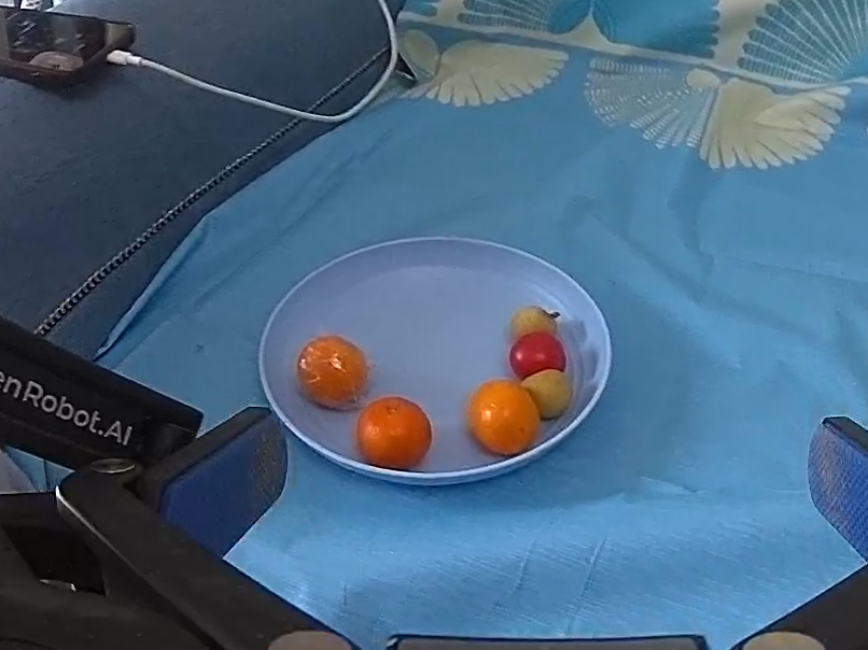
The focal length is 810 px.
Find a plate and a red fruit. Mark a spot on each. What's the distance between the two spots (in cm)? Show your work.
Plate: at (428, 307), depth ≈ 49.4 cm
Red fruit: at (535, 351), depth ≈ 44.4 cm
Difference across the image ≈ 7.0 cm
Depth difference = 49.4 - 44.4 = 5.0 cm
Distance = sqrt(difference across the image^2 + depth difference^2) = sqrt(7.0^2 + 5.0^2) = 8.6 cm
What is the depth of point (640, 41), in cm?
78.6
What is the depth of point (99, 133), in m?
0.45
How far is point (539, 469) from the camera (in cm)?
40.0
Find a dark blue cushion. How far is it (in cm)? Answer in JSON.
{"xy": [45, 205], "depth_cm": 40.7}
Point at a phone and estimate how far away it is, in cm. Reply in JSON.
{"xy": [27, 44], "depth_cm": 44.1}
